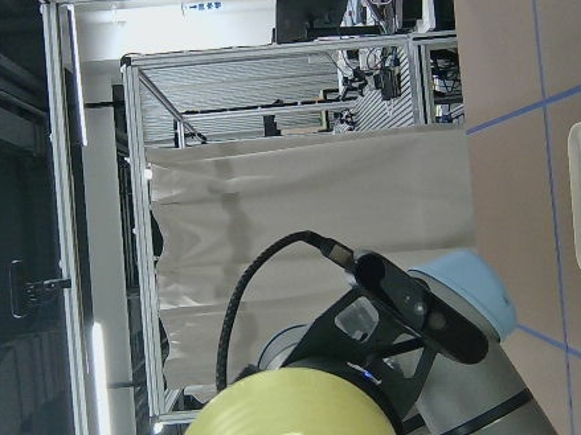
Q1. Can you tell how far pixel (553,114) is from the camera?
a: 1.0 metres
b: 0.2 metres
c: 0.5 metres
A1. a

Q2. Which is nearer to the camera, would you say: pixel (576,411) or pixel (189,336)?
a: pixel (189,336)
b: pixel (576,411)
A2. b

Q3. Length of the straight line joining pixel (189,336) and pixel (367,155)?
a: 1.5 metres
b: 0.8 metres
c: 0.2 metres
d: 0.4 metres
A3. b

Q4. How much greater is the camera distance to pixel (367,155) than to pixel (552,353)?
a: 0.4 metres
b: 0.9 metres
A4. b

